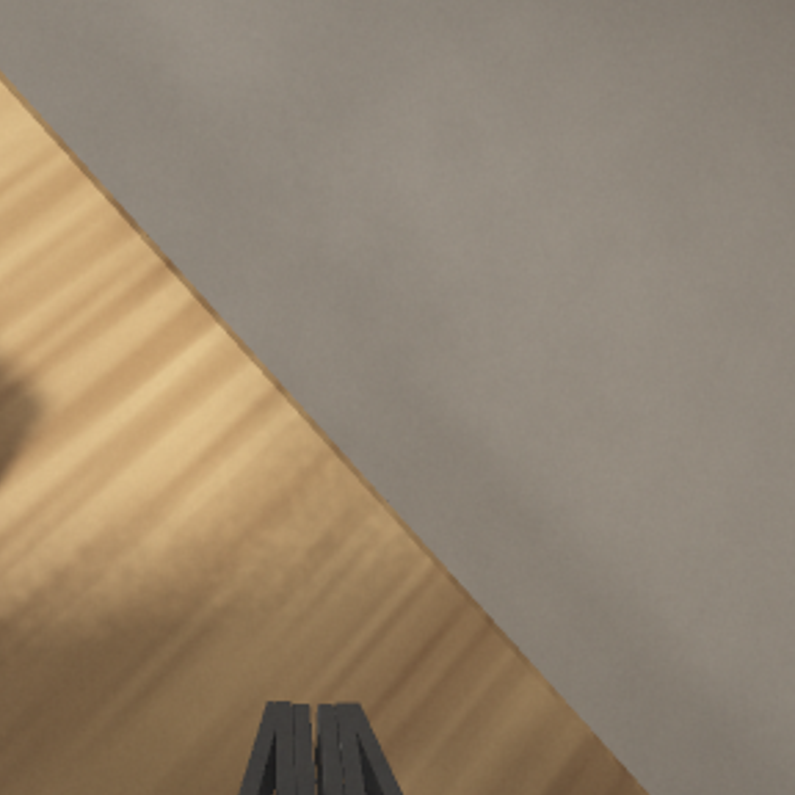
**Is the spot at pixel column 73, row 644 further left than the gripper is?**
yes

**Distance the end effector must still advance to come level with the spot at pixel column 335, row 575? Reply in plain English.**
The axial distance from the jaws to the spot at pixel column 335, row 575 is 31 millimeters.

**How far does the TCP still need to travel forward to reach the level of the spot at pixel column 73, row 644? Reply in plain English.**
The approach-axis offset between the TCP and the spot at pixel column 73, row 644 is 17 millimeters.

